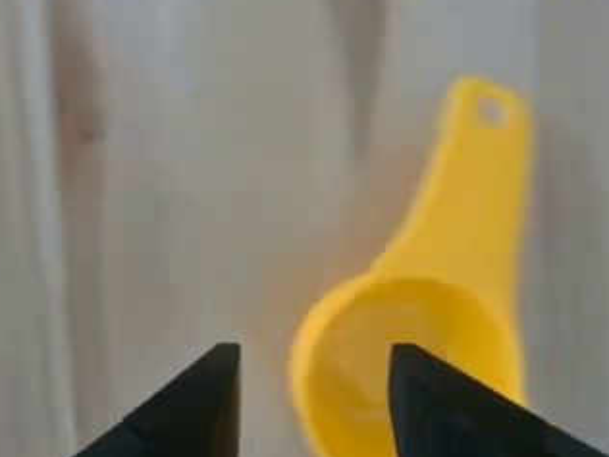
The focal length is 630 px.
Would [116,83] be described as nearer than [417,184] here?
Yes

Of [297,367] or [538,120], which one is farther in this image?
[538,120]

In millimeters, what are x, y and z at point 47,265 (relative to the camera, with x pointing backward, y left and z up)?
(-204, 86, -12)

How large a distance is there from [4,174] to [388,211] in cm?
13.3

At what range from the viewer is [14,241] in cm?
20.2

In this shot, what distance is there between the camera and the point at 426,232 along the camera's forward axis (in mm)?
191

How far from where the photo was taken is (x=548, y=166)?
0.798 ft

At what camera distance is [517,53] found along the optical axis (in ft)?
0.788

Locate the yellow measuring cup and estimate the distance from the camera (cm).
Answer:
(471, 207), 19.6 cm

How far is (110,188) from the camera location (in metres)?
0.209

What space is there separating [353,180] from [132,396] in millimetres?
109

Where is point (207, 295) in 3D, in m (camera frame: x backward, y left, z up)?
(-0.216, 0.034, -0.024)

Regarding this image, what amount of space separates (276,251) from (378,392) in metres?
0.060

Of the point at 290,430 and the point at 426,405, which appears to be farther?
the point at 290,430

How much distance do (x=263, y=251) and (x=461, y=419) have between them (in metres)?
0.147

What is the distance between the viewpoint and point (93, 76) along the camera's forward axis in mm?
208

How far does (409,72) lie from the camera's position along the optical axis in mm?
231

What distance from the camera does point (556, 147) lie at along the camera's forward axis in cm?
24.4
